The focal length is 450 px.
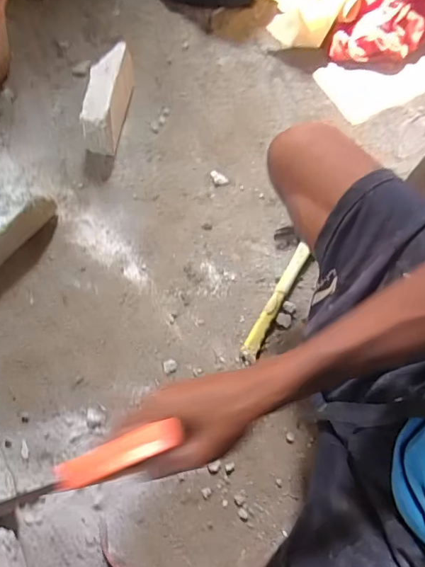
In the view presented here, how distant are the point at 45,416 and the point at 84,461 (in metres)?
0.385

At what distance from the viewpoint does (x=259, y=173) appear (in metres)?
0.907

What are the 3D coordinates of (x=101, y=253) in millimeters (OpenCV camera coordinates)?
(-202, -47, 807)

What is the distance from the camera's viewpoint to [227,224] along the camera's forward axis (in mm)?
861

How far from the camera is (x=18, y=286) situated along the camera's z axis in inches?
30.23

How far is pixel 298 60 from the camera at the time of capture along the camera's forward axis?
1052 mm

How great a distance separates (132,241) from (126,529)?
485mm

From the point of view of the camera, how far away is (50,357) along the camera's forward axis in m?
0.720

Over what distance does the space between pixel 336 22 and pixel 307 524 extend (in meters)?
0.978

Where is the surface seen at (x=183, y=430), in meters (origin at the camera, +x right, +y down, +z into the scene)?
(-0.023, 0.114, 0.329)

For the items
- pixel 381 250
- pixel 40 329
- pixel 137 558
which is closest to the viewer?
pixel 381 250

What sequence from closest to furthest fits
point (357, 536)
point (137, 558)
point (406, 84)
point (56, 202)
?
point (357, 536), point (137, 558), point (56, 202), point (406, 84)

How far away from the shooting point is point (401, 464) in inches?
17.19

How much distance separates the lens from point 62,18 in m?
1.017

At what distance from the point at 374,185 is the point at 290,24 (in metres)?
0.594

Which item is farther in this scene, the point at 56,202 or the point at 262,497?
the point at 56,202

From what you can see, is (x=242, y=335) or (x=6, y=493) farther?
(x=242, y=335)

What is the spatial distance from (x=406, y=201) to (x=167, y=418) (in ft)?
1.292

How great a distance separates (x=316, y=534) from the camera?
1.463 feet

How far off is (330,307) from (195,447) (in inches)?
12.03

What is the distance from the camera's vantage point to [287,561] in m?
0.423

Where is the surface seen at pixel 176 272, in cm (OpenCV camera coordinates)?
(-6.9, -1.1, 80.6)

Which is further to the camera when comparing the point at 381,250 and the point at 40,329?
the point at 40,329
